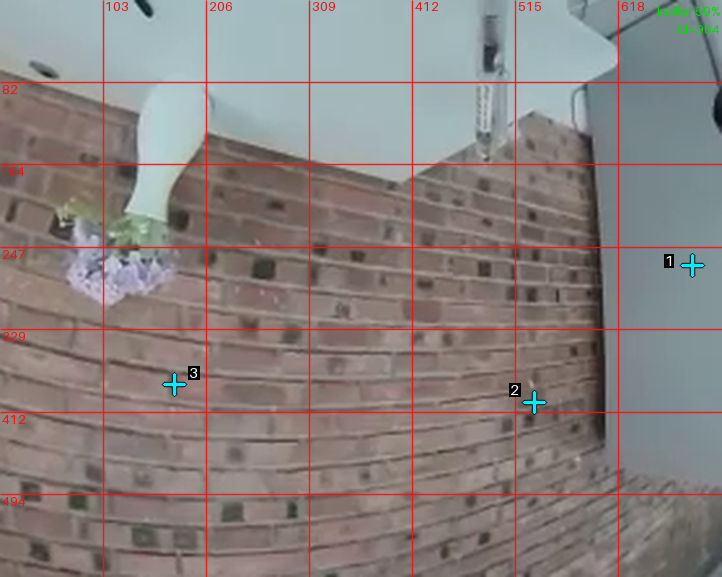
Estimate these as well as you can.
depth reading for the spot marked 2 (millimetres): 1106
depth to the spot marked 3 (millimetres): 780
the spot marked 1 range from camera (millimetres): 841
